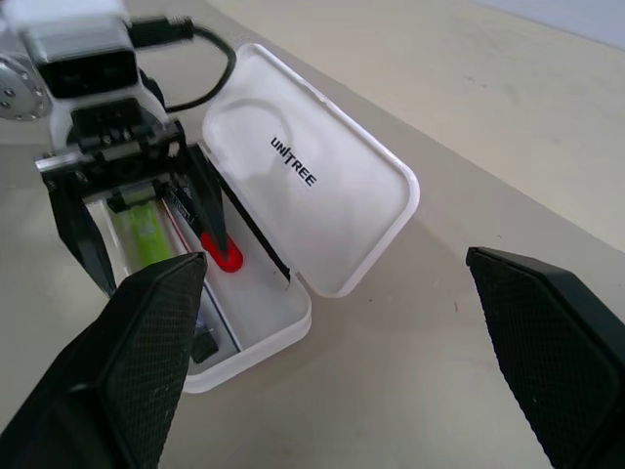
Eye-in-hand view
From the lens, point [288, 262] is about 0.248 m away.
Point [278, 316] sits 0.230 m from the camera.
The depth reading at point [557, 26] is 0.527 m.
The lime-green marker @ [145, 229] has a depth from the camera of 0.254 m.
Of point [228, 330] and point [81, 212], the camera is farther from point [228, 330].
